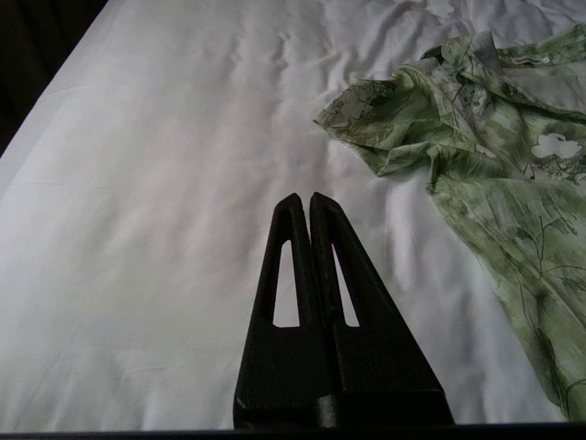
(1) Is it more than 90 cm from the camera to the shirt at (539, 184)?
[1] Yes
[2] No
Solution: [2] No
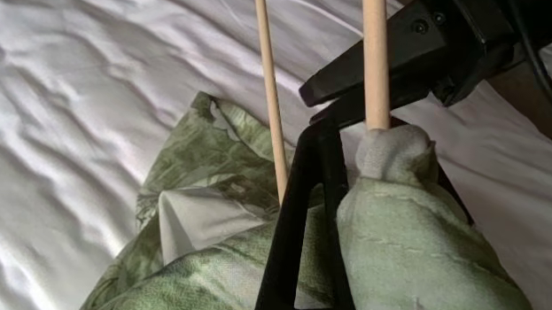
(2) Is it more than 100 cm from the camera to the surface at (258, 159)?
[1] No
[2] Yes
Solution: [1] No
